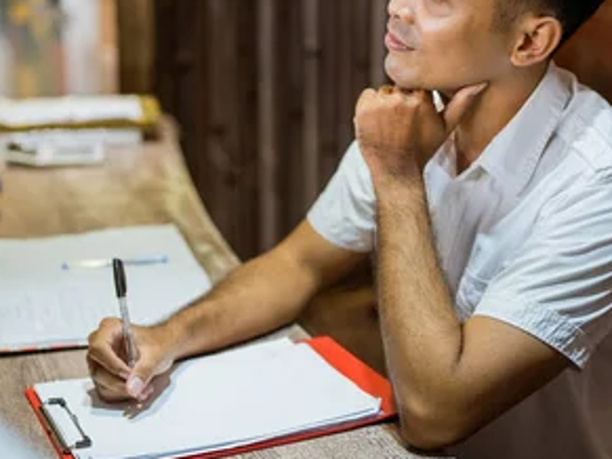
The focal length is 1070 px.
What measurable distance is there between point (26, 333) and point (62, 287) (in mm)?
205

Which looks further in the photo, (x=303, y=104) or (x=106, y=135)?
(x=303, y=104)

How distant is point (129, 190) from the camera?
89.7 inches

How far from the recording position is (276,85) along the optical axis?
3.52 m

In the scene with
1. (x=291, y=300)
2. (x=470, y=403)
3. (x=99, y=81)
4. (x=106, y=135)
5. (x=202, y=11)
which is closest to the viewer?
(x=470, y=403)

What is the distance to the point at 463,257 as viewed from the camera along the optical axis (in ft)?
4.68

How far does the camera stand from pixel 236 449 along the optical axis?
1117 millimetres

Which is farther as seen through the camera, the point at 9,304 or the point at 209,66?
the point at 209,66

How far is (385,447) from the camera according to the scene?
3.75 ft

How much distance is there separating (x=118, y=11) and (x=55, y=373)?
2.18 metres

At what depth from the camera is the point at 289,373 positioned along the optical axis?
1305 mm

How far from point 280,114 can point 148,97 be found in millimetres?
547

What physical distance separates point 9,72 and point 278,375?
6964mm

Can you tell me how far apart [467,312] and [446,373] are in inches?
10.5

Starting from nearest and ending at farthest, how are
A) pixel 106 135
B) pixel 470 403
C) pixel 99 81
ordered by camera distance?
pixel 470 403 → pixel 106 135 → pixel 99 81

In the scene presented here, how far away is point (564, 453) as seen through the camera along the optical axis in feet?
4.58

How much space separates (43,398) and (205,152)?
2.33 m

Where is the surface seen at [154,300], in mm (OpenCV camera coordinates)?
(-227, 105, 1598)

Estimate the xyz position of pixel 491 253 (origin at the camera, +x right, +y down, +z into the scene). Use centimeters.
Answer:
(23, 3, 136)

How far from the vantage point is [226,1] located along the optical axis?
3.37 metres

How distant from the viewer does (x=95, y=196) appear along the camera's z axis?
2228 mm

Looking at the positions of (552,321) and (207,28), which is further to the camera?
(207,28)

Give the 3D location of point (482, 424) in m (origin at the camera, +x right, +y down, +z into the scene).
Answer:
(0.19, 0.21, 1.17)
